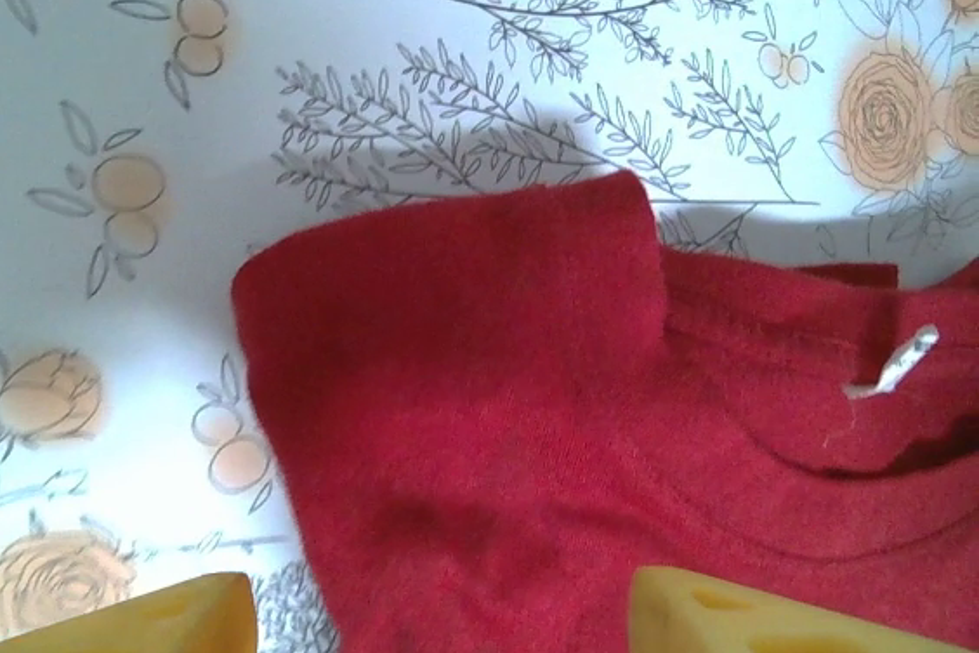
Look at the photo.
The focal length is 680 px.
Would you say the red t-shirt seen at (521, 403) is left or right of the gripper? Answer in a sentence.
I'm going with right.
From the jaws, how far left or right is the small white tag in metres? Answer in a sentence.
I'd say 0.120 meters to the right.
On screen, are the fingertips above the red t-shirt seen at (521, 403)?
No.
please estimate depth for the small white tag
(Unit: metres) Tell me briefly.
Roughly 0.172 meters.
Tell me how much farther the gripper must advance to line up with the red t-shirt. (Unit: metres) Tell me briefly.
0.054 meters from the fingertips.
